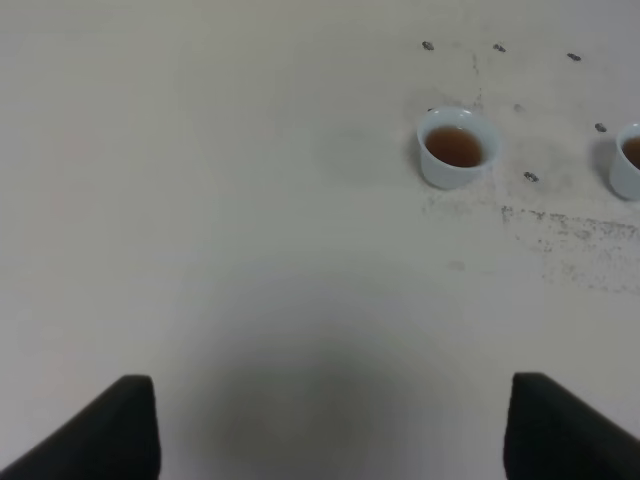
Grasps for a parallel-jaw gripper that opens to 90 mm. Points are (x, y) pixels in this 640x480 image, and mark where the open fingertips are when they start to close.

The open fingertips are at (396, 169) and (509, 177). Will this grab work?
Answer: Yes

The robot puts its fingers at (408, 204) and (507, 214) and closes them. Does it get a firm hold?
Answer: No

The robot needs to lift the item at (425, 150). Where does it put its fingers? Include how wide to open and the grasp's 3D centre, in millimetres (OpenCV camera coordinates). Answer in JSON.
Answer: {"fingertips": [[398, 142], [503, 181]], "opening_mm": 84, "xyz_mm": [100, -57, 465]}

